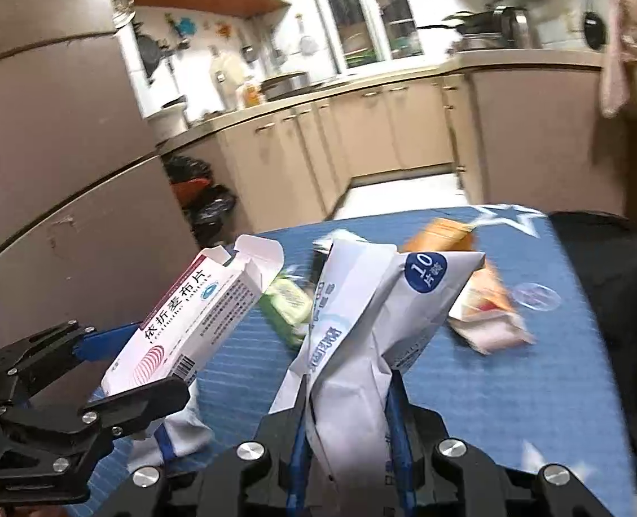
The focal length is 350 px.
**The bench seen at x=536, y=381 further away than the crumpled white packet seen at x=372, y=336?**
yes

**Tell me the distance from the camera to the orange box seen at x=485, y=313. Use millimeters.**
261

**What distance separates the point at x=196, y=276 from the camera? Use millimeters.**
184

**What's the distance between the point at x=196, y=276 and the crumpled white packet seen at x=372, y=336? Use millimeters.**
124

**Could you estimate how far the point at x=294, y=420 is from the camera? Use millimeters.**
84

**Find the distance between the bench seen at x=536, y=381 and the orange box seen at x=485, y=313. Use millimeters.**
73

